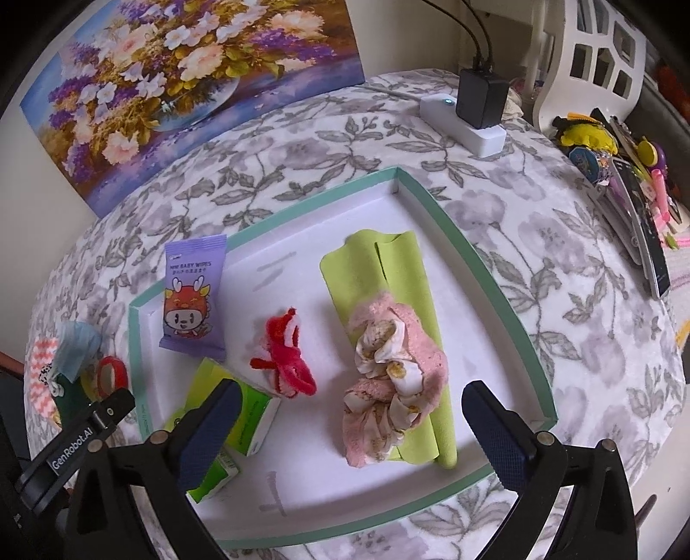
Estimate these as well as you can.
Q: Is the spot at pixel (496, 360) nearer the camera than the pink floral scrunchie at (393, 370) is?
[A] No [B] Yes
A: A
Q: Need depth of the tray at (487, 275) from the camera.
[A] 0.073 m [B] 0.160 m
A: B
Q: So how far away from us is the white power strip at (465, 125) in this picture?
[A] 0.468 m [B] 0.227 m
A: B
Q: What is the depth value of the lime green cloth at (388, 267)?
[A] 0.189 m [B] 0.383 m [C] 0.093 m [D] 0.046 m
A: A
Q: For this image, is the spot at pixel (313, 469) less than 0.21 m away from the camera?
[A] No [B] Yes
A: B
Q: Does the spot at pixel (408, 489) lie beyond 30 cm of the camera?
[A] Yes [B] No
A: B
